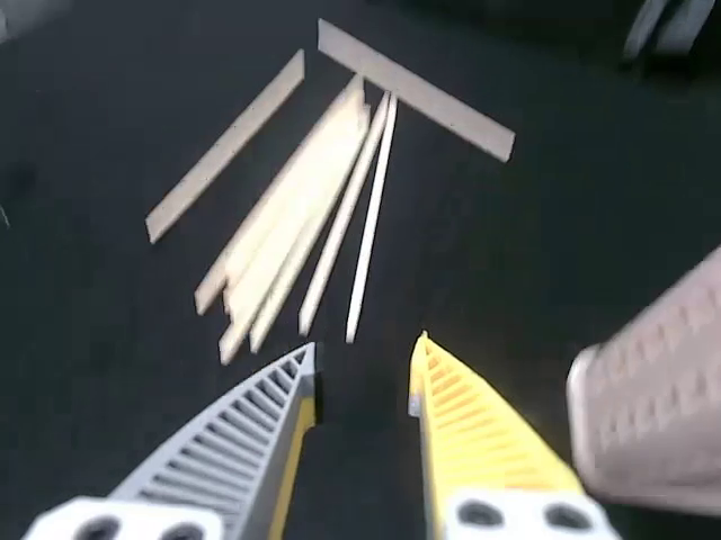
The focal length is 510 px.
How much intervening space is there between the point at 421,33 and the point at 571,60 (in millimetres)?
123

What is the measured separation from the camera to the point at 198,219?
1.055ft

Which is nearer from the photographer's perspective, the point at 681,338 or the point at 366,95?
the point at 681,338

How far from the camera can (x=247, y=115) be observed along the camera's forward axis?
1.225ft

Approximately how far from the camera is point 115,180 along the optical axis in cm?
33.7

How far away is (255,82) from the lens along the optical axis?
0.393m

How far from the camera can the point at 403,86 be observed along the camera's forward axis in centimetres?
39.3

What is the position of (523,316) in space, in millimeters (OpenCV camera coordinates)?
(99, 30, 291)

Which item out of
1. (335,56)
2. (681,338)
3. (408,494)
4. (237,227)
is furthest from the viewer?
(335,56)

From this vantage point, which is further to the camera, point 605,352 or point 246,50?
point 246,50

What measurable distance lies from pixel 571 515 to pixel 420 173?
290mm

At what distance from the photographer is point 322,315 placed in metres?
0.288

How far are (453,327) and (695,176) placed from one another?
0.216m

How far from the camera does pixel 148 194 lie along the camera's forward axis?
13.07 inches

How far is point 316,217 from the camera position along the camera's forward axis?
0.323 meters

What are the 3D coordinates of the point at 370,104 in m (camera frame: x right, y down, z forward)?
(0.016, -0.120, 0.383)

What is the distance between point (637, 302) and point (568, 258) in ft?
0.146

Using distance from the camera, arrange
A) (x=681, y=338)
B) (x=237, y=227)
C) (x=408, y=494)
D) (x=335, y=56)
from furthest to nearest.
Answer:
(x=335, y=56) > (x=237, y=227) > (x=408, y=494) > (x=681, y=338)

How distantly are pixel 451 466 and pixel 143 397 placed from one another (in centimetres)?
21.6

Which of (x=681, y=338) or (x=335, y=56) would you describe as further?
(x=335, y=56)

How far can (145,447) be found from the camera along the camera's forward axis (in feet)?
0.822

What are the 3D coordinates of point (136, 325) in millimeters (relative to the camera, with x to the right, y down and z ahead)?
(-116, 34, 283)

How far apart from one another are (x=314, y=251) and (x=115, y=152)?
0.160 meters
